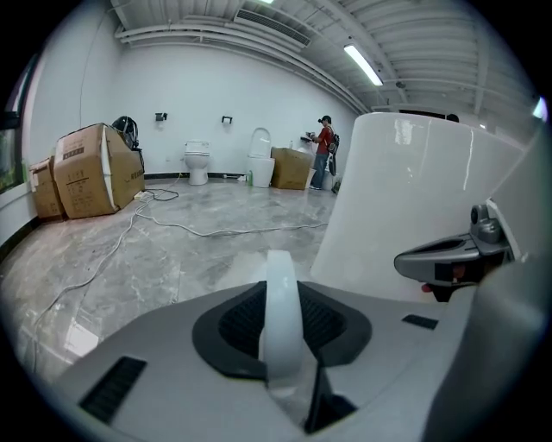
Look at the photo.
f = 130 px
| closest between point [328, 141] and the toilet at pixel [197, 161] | The toilet at pixel [197, 161]. |
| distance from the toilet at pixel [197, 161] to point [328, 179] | 2.41 m. |
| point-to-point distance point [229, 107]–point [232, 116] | 0.18 m. |
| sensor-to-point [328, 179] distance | 2.61 m. |
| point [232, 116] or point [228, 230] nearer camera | Point [228, 230]. |
